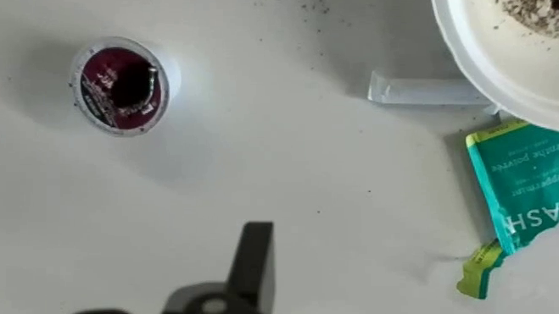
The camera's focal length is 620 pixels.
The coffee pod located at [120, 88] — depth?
The picture puts the coffee pod located at [120, 88] at a depth of 31.8 cm.
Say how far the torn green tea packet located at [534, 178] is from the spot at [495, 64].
Measured point to point, the torn green tea packet located at [534, 178] and the spot at [495, 64] are 7.9 cm apart.
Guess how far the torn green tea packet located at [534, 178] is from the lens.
In camera coordinates, the torn green tea packet located at [534, 178] has a depth of 33.9 cm.
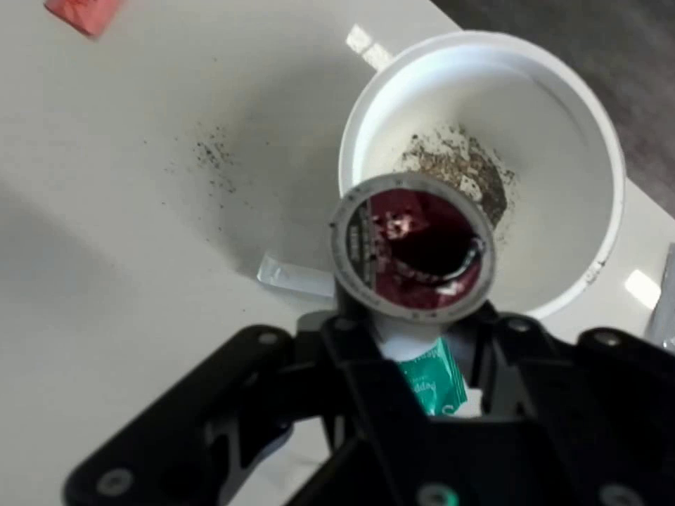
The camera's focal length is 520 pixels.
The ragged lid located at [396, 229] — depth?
The picture puts the ragged lid located at [396, 229] at a depth of 15.2 cm.
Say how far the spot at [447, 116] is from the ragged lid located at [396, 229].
Measured point to point, the spot at [447, 116] and the ragged lid located at [396, 229] are 18.8 cm apart.
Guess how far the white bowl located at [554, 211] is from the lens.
In camera coordinates, the white bowl located at [554, 211] has a depth of 30.8 cm.
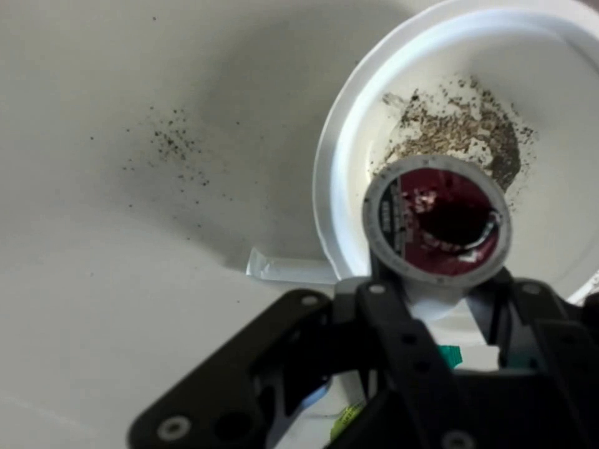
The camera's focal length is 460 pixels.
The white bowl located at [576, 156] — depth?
The picture puts the white bowl located at [576, 156] at a depth of 21.8 cm.
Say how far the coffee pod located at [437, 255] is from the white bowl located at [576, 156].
Measured point to point, the coffee pod located at [437, 255] and the white bowl located at [576, 156] are 13.3 cm apart.
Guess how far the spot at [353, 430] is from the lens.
In camera coordinates, the spot at [353, 430] has a depth of 8.1 cm.
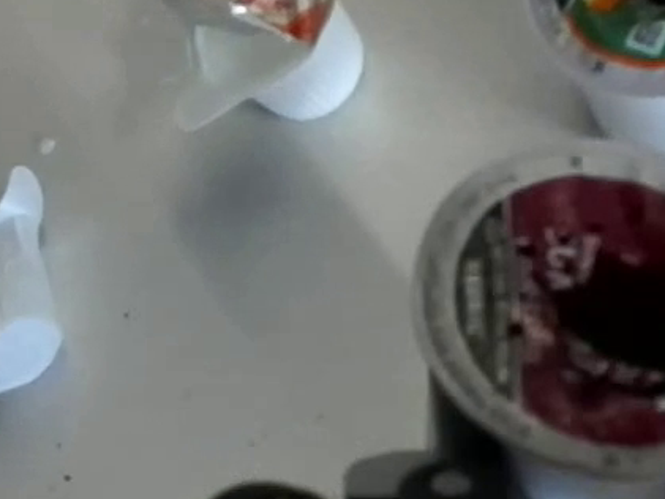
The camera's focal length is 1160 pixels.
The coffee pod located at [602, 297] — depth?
The picture puts the coffee pod located at [602, 297] at a depth of 14.9 cm.
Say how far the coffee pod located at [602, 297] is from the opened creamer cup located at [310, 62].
Measured point to point, the coffee pod located at [602, 297] and the opened creamer cup located at [310, 62] are 11.1 cm apart.
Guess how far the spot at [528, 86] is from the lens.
In camera coordinates, the spot at [528, 86] has a depth of 25.0 cm.
